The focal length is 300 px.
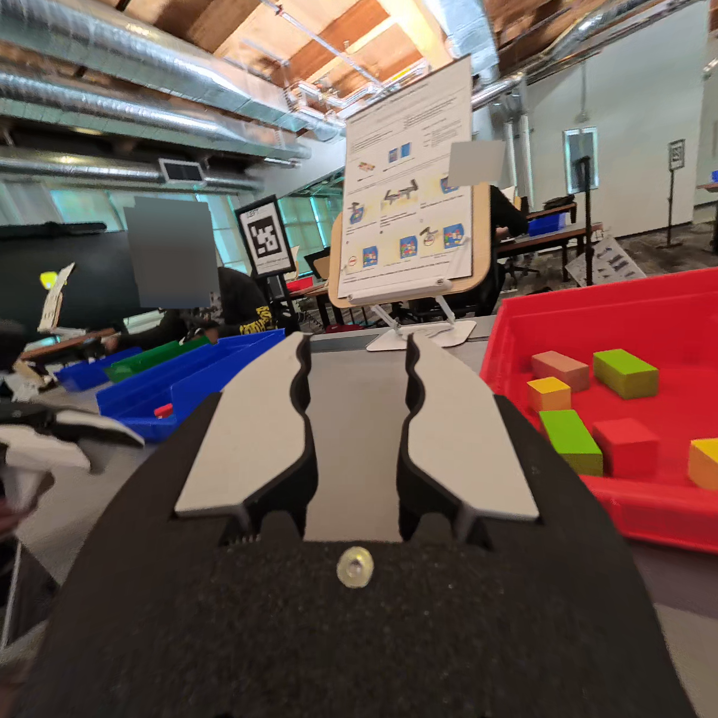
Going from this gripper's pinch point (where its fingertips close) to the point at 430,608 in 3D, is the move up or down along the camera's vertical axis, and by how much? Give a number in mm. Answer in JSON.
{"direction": "down", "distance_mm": 47}

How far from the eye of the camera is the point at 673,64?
4.096 meters

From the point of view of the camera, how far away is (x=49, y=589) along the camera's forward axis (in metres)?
0.526

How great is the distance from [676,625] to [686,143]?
6.776m

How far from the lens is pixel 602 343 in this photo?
0.379 metres

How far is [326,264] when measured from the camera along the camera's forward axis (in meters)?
3.124

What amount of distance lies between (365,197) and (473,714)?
0.743m

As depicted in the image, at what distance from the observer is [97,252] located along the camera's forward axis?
329.6 cm

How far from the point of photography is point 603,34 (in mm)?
4129

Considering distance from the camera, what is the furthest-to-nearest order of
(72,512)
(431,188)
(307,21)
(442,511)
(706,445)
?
(307,21), (431,188), (72,512), (706,445), (442,511)

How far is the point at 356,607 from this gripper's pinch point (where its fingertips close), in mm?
109

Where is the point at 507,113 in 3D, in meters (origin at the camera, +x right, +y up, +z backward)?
(2.465, 4.077, -4.995)

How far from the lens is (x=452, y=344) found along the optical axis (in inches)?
23.16

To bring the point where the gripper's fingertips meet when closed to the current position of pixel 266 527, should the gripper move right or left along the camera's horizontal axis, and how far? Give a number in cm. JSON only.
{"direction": "left", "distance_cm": 1.7}

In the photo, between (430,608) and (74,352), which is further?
(74,352)

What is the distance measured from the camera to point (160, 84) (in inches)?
110.93

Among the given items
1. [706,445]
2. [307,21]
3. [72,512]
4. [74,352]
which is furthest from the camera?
[307,21]

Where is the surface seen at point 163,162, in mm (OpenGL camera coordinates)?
(-2893, 2904, -4460)

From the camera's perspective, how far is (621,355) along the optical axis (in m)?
0.336

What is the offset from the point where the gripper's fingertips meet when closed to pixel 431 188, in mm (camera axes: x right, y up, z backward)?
(140, 318, -435)

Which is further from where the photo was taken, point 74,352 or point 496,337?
point 74,352

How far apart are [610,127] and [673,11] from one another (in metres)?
1.187

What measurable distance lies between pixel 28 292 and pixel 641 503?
4.327 metres

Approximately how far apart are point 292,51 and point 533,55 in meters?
3.334

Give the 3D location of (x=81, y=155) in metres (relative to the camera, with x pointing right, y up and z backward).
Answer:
(-3.472, 2.550, -3.772)

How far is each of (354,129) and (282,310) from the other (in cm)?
162.8

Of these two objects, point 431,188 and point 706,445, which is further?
point 431,188
